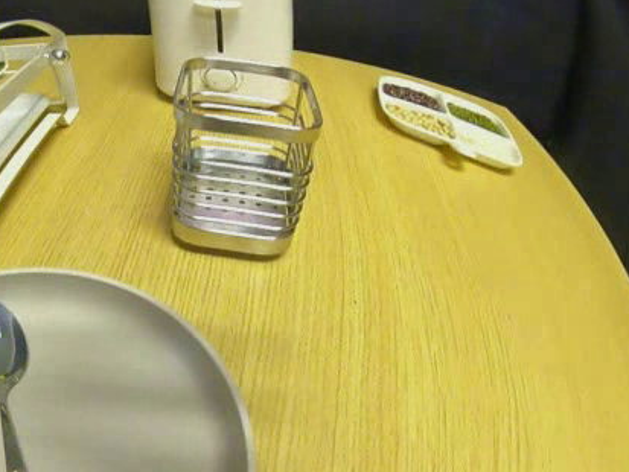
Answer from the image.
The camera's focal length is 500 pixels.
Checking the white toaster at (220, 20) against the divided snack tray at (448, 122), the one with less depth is the white toaster.
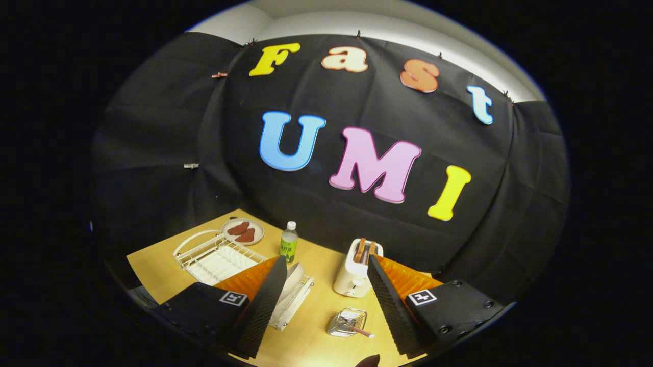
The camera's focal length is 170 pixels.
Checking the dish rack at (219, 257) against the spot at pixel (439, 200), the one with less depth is the dish rack at (219, 257).
